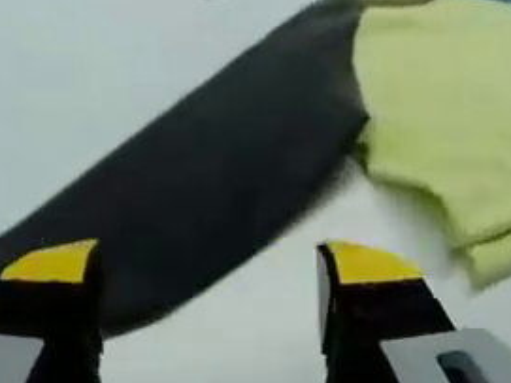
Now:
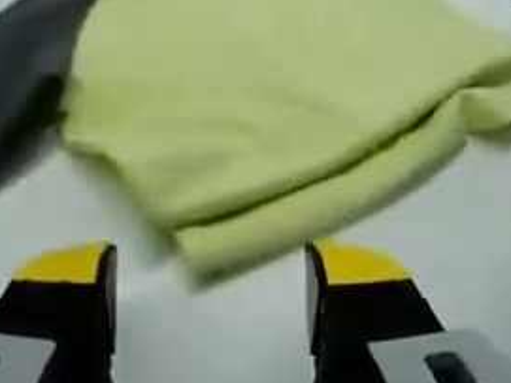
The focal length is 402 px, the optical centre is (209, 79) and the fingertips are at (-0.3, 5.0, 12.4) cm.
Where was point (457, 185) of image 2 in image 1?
out of view
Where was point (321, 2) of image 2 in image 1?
out of view
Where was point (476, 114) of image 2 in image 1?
out of view
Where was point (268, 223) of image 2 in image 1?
out of view
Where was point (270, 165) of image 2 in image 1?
out of view
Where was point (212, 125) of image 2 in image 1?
[477, 164]
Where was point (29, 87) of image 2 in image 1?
[330, 121]
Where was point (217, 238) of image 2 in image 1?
[487, 258]
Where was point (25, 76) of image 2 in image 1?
[323, 108]
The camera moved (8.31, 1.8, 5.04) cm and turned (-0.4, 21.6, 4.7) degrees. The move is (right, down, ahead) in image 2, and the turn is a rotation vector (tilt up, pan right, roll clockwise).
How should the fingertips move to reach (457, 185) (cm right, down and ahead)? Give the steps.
Same point in image 1: out of view, so can't triangulate
Depth ≈ 17.6 cm
Right of the camera ≈ 13.0 cm
Down from the camera ≈ 5.6 cm
Offset = (right, down, depth) - fingertips = (13.0, 5.6, 17.6) - (-0.3, 5.0, 12.4) = (13.3, 0.6, 5.2) cm
Between the fingers? no
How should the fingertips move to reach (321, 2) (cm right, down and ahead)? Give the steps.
Same point in image 1: out of view, so can't triangulate
Depth ≈ 32.9 cm
Right of the camera ≈ 9.6 cm
Down from the camera ≈ -6.5 cm
Offset = (right, down, depth) - fingertips = (9.6, -6.5, 32.9) - (-0.3, 5.0, 12.4) = (9.9, -11.5, 20.5) cm
Between the fingers? no
